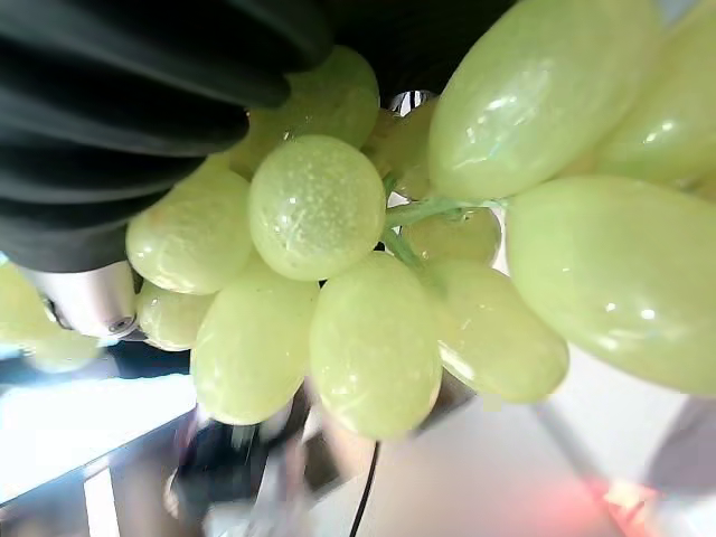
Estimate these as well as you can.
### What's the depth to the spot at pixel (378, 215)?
70 millimetres.

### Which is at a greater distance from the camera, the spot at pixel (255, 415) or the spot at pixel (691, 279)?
The spot at pixel (255, 415).

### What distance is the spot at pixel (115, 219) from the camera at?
74 millimetres.

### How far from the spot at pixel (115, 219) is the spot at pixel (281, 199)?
37 millimetres.

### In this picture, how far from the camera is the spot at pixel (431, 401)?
72 millimetres.

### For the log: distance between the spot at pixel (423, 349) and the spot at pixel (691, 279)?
41 millimetres.

